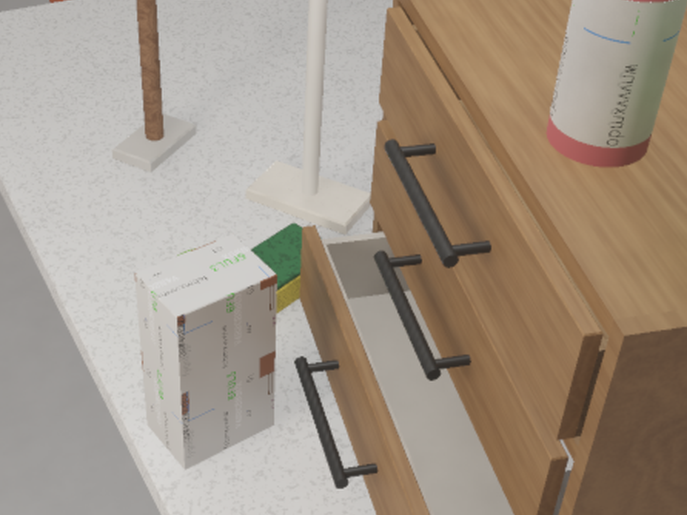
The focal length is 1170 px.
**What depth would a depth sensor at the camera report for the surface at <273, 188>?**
Around 124.2 centimetres.

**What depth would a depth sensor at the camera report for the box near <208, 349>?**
Around 89.0 centimetres.

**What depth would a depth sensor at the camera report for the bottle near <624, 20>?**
Around 68.9 centimetres.

